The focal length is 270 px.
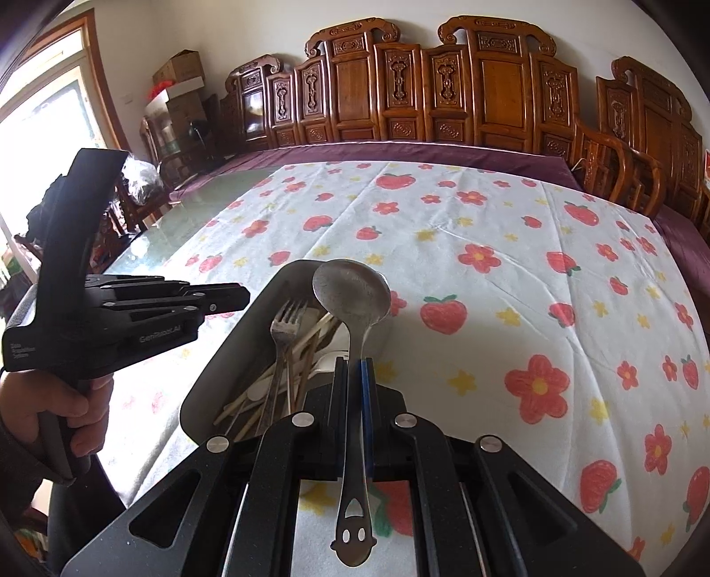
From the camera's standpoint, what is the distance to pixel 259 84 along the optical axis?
1.212 m

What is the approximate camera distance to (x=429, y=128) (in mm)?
1013

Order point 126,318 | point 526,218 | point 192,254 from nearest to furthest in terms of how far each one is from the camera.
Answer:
point 126,318 → point 526,218 → point 192,254

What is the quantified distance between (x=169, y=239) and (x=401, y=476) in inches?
28.08

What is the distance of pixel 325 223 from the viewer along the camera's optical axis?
1.432 ft

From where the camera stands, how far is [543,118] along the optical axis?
2.379 ft

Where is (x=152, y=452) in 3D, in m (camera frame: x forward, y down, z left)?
(0.204, 0.169, 0.221)

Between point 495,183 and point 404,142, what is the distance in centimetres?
76.5

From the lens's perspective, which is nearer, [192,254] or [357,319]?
[357,319]

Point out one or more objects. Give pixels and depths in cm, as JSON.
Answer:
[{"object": "steel fork", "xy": [283, 329], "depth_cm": 24.7}, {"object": "strawberry-print cloth", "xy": [533, 275], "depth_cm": 28.4}, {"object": "steel spoon", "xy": [352, 293], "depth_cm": 14.2}]

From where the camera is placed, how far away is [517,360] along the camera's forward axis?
0.219 m

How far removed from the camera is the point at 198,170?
57.09 inches

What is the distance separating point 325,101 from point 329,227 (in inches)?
45.80

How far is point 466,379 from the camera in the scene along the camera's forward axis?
0.722ft

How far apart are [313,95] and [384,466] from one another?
158.2 cm

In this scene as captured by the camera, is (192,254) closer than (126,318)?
No

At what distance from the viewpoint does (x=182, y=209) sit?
70.6 cm

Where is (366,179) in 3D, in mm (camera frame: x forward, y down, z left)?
(539, -253, -28)
